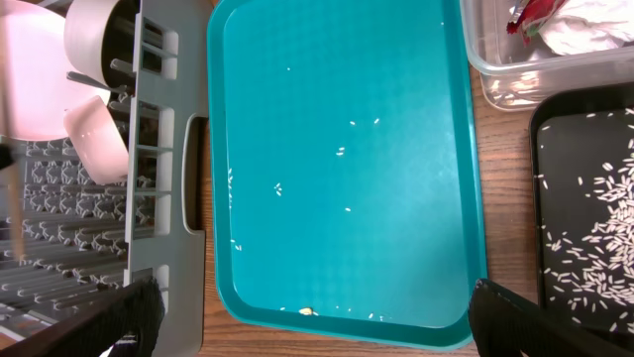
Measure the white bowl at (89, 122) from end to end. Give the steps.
True span ≈ 10.0 cm
Opposite edges: (80, 106), (117, 181)
Span in the image = √((117 - 80)² + (181 - 106)²) = 84 px
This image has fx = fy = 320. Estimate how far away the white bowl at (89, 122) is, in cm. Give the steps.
Distance from the camera = focal length · true span / span in the image = 320 · 10.0 / 84 = 38.1 cm
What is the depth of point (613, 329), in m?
0.236
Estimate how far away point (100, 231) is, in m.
0.495
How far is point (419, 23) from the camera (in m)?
0.313
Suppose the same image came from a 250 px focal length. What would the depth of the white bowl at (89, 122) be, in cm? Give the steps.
Distance from the camera = focal length · true span / span in the image = 250 · 10.0 / 84 = 29.8 cm
